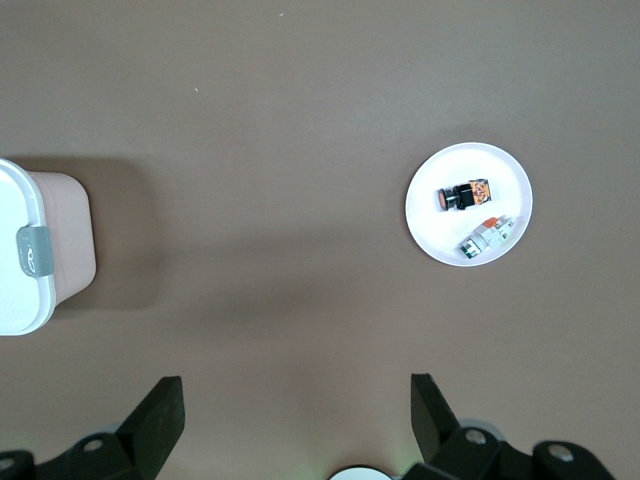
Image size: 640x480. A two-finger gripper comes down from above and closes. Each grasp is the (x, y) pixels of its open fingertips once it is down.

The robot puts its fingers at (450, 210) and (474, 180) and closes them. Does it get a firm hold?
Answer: No

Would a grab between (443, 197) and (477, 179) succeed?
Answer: No

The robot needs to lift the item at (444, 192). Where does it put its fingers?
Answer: [[458, 176], [465, 213]]

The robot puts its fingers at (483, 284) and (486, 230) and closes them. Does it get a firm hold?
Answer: No

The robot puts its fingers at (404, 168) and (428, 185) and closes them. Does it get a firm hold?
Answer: Yes

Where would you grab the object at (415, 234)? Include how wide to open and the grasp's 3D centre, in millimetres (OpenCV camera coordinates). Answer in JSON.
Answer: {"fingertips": [[482, 266], [486, 211]], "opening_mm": 86, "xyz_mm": [248, -3, 589]}

